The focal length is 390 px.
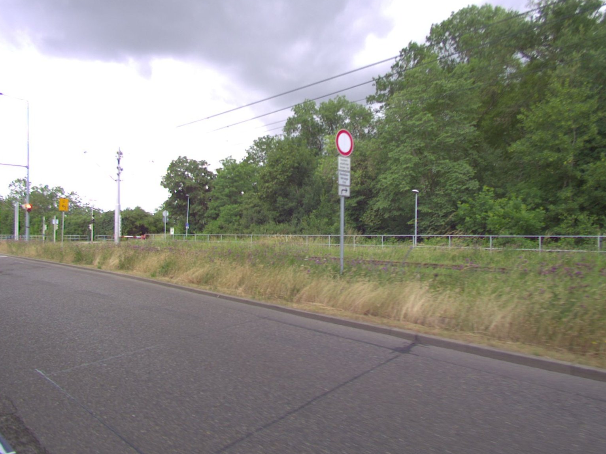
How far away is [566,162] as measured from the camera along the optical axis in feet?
71.2

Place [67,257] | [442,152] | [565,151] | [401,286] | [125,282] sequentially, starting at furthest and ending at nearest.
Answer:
[442,152], [565,151], [67,257], [125,282], [401,286]

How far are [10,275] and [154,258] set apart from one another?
5.08 metres

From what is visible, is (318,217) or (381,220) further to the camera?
(318,217)

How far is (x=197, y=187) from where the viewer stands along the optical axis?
5021cm

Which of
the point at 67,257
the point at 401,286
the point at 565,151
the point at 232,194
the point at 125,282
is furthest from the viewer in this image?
the point at 232,194

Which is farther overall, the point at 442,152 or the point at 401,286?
the point at 442,152

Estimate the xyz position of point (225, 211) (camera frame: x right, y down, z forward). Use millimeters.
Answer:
(-9026, -1697, 45271)

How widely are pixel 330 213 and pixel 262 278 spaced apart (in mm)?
27362

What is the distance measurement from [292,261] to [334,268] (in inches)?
67.7

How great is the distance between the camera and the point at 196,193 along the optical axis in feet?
158

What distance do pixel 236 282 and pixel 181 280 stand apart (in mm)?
2164

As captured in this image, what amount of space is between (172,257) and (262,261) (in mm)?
3398

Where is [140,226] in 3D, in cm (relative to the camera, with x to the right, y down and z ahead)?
(-2720, -14, 6482)

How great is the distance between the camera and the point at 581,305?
15.9 ft

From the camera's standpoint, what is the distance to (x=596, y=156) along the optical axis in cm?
2254

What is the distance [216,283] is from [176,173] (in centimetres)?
4178

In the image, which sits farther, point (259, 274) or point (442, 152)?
point (442, 152)

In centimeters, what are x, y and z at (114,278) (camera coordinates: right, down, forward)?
(-556, 148, 1143)

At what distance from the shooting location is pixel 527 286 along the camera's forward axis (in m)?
6.50

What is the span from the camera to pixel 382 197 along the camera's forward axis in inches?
1129

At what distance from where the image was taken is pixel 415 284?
693 cm

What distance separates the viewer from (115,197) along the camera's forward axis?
30.2 meters
